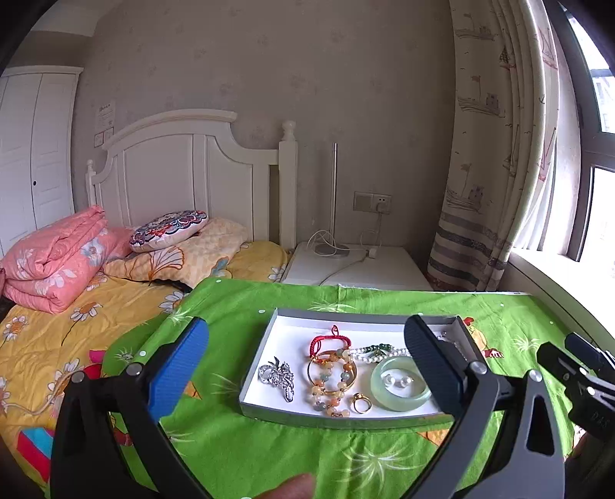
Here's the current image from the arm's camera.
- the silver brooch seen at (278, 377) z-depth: 10 inches
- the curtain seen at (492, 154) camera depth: 23 inches
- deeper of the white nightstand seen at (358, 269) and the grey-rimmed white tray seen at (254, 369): The white nightstand
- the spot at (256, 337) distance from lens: 13 inches
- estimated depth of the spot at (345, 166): 39 inches
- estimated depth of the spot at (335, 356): 11 inches
